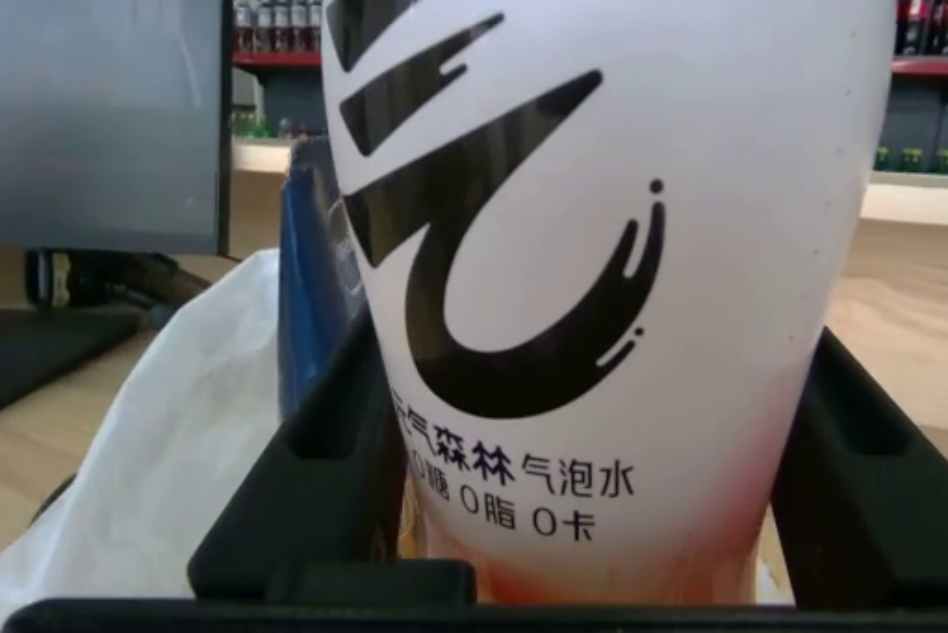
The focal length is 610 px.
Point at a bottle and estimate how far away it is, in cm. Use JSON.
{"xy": [590, 244], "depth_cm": 6.0}
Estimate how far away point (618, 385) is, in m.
0.07
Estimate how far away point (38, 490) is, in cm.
32.8
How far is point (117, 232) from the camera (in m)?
0.43
